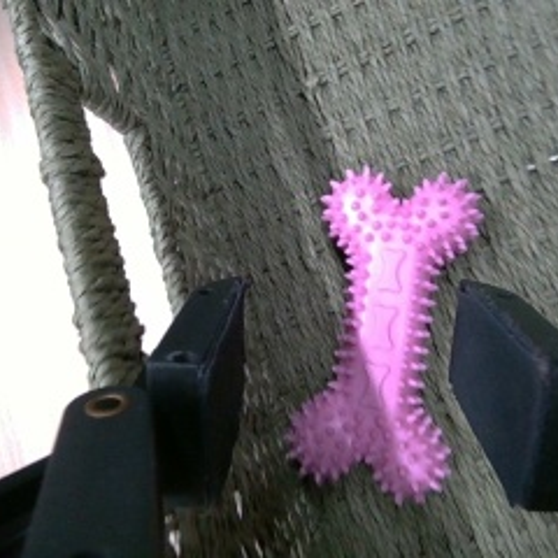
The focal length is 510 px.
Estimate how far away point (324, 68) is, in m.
0.225
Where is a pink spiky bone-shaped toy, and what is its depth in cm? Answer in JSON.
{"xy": [363, 421], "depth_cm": 17.5}
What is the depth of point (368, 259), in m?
0.183
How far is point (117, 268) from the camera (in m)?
0.118
